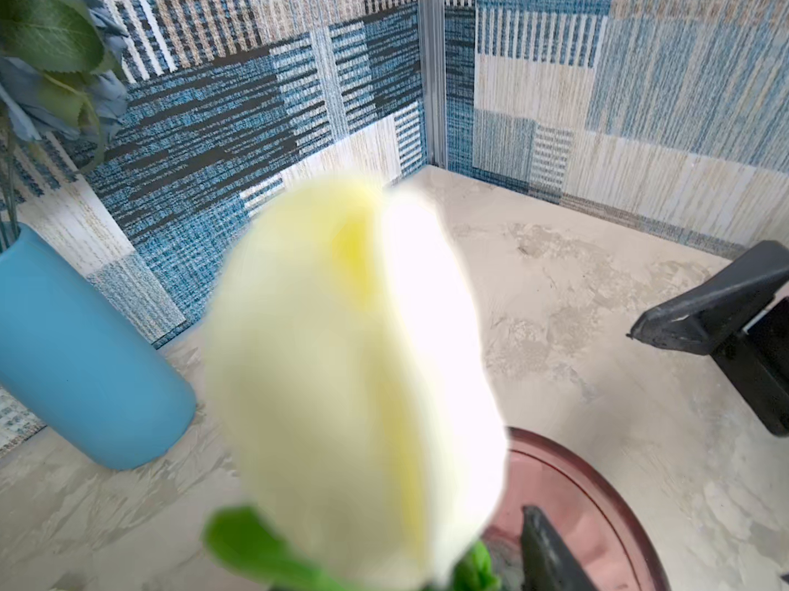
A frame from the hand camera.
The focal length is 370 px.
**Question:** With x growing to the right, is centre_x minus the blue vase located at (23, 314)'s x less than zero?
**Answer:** no

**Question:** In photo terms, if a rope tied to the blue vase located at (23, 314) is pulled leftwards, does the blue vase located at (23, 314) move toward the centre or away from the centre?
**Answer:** away from the centre

